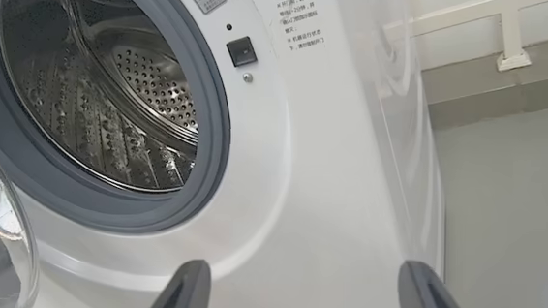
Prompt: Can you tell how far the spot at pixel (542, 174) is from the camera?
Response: 78.2 cm

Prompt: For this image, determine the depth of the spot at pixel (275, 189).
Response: 43.0 cm

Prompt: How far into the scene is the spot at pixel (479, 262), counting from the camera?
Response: 66.5 cm

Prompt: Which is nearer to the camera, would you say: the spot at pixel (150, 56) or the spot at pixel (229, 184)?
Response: the spot at pixel (229, 184)

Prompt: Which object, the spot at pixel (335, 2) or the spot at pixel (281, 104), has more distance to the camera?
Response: the spot at pixel (281, 104)

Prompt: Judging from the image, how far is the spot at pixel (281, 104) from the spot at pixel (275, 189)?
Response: 8.4 cm

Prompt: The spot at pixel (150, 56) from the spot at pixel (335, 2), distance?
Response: 44.6 cm

